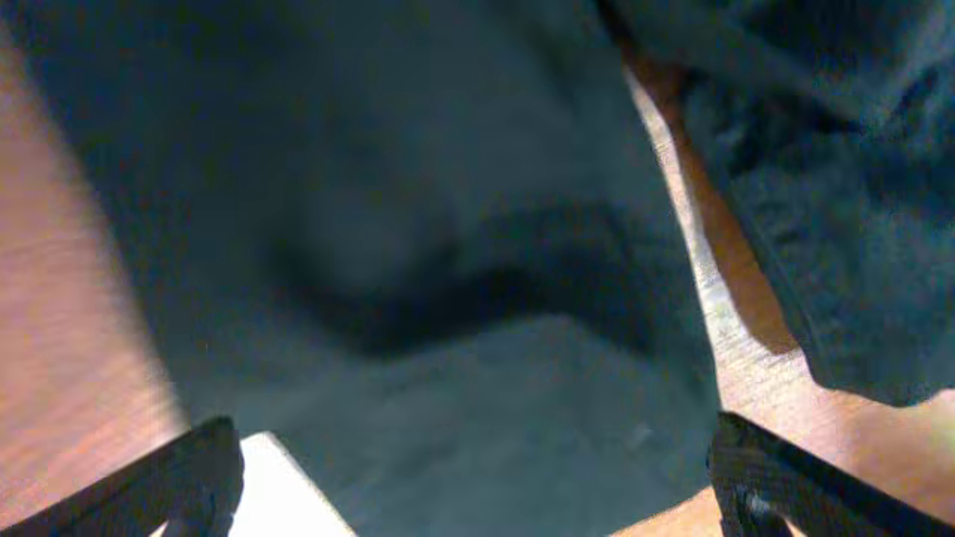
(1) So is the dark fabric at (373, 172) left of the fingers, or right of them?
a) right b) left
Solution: b)
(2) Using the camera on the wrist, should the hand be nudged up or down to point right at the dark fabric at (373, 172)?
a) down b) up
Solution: b)
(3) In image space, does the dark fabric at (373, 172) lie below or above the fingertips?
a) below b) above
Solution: b)
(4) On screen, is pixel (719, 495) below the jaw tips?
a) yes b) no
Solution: a)
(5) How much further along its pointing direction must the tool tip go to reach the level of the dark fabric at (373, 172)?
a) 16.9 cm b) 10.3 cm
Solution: b)
